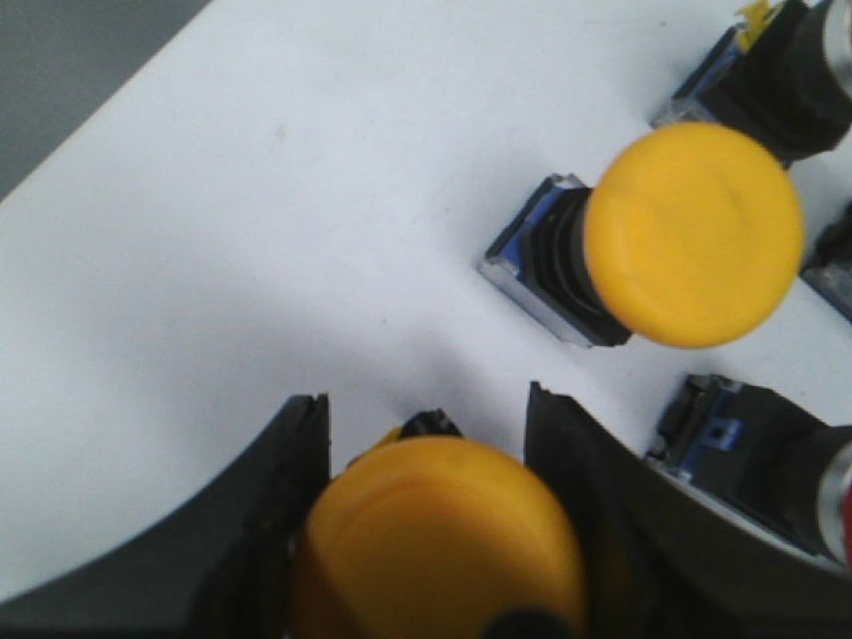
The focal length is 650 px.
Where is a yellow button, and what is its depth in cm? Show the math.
Pixel: (694, 240)
Edges: (614, 315), (772, 157)
Span in pixels = √((772 - 614)² + (315 - 157)²) = 223 px
Actual span ≈ 3.8 cm
Distance from the camera = focal length · actual span / span in pixels = 650 · 3.8 / 223 = 11.1 cm
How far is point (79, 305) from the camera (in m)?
0.164
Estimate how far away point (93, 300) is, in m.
0.164
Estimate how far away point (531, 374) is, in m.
0.182
